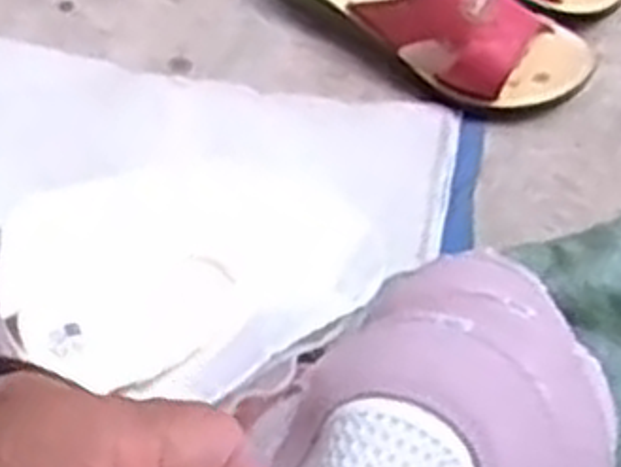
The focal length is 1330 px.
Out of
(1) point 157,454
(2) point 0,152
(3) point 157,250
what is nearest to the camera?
(1) point 157,454

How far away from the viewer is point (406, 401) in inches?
14.15

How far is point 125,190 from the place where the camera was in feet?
2.449

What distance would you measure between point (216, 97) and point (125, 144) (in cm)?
7.1

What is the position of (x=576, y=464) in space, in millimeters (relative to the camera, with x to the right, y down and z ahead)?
(76, 66, 392)

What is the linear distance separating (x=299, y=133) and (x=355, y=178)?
0.164 ft

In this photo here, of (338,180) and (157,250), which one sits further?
(338,180)

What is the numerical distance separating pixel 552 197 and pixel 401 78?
5.21 inches

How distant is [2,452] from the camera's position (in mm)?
265

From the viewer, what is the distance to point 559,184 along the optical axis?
3.042ft

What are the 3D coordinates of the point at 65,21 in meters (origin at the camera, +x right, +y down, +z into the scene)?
(-0.176, -0.152, 0.949)

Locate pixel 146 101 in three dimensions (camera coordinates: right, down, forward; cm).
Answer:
(-11.3, -9.1, 91.6)

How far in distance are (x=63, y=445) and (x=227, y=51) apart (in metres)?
0.699

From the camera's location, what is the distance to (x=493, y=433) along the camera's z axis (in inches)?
14.36

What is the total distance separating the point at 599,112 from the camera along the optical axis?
95.8cm

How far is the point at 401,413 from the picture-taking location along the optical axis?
0.359m

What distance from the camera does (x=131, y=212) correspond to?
2.395 feet

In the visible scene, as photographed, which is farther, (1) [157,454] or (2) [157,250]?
(2) [157,250]

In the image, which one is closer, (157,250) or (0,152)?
(157,250)

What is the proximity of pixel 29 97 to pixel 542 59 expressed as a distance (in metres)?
0.354

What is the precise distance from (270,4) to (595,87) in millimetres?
235

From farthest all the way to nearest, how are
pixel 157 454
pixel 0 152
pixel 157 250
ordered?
pixel 0 152 > pixel 157 250 > pixel 157 454

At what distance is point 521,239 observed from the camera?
2.961 ft
